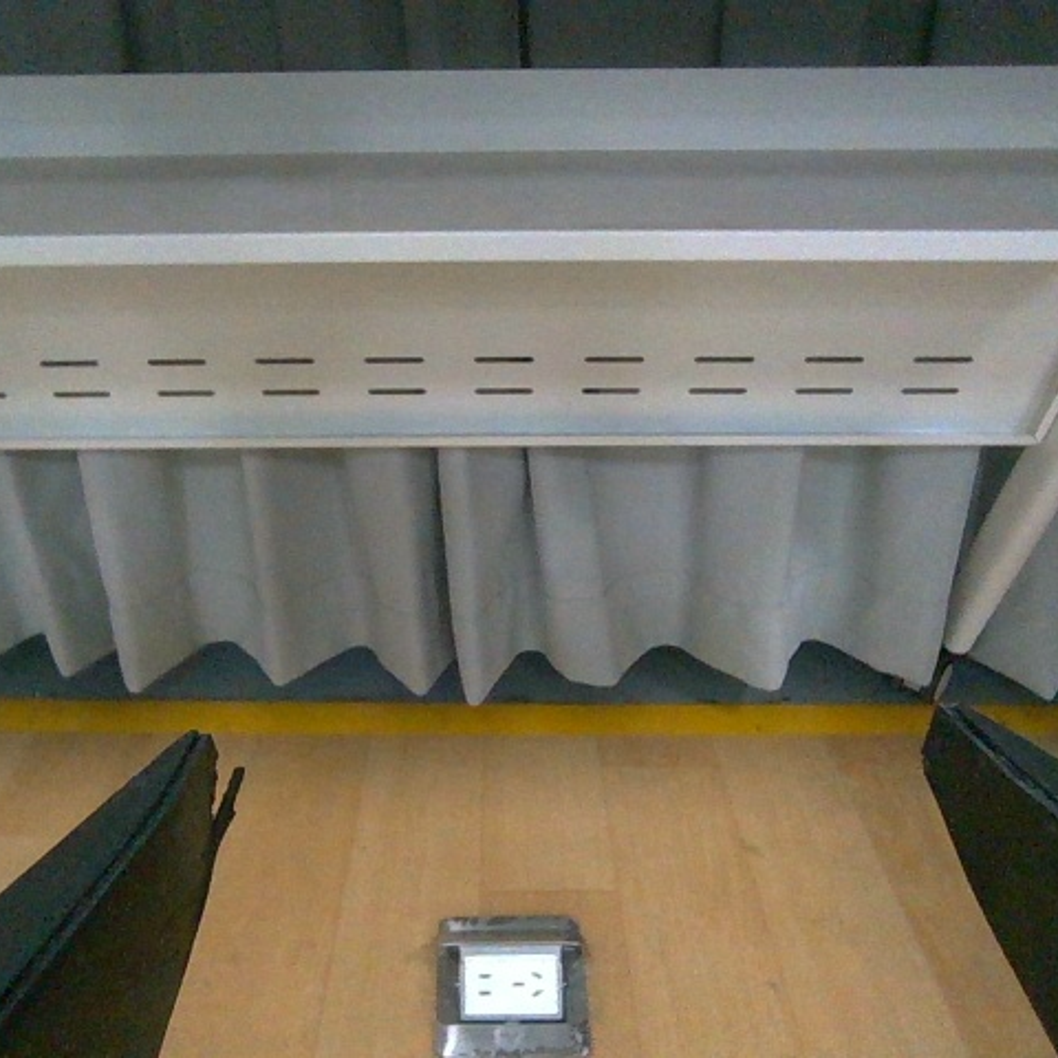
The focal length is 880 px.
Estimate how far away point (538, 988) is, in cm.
65.2
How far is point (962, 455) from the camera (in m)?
0.77
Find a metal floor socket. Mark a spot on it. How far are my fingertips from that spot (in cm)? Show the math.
Where the fingertips would meet: pixel (534, 736), depth ≈ 10.0 cm
Metal floor socket: pixel (516, 1003), depth ≈ 64.1 cm
Forward = object depth - fingertip depth = 64.1 - 10.0 = 54.1 cm
Right of the fingertips ≈ 2.9 cm
Down from the fingertips ≈ 31.9 cm
Straight-line distance = sqrt(forward^2 + right^2 + down^2) = sqrt(54.1^2 + 2.9^2 + 31.9^2) = 62.9 cm
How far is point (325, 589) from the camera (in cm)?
90.4
